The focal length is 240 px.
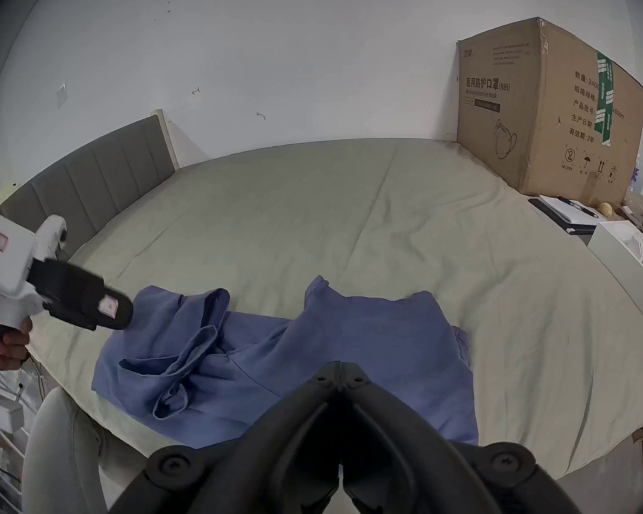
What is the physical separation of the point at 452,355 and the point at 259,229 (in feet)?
1.284

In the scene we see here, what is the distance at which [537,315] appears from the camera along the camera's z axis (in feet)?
0.718

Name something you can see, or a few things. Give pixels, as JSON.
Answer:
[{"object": "grey headboard", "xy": [98, 184]}]

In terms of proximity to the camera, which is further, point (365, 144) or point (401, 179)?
point (365, 144)

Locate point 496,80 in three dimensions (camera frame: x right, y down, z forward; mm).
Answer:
(537, -566, 486)

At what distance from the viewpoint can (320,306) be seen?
24.3cm

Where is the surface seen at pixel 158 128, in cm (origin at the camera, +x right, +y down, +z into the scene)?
(-90.0, -70.1, 100.8)

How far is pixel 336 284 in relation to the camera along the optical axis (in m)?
0.316

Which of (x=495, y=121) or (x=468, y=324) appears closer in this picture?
(x=468, y=324)

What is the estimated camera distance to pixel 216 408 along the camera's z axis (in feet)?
0.564

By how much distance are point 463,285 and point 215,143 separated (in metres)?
1.312

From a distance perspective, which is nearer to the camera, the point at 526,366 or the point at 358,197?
the point at 526,366

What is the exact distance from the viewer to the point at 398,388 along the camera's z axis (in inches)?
6.40

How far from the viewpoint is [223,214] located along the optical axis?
539mm

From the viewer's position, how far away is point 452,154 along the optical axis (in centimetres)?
74.3

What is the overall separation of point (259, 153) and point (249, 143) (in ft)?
0.545

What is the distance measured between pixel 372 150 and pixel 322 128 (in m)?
0.361

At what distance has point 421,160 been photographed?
2.261ft
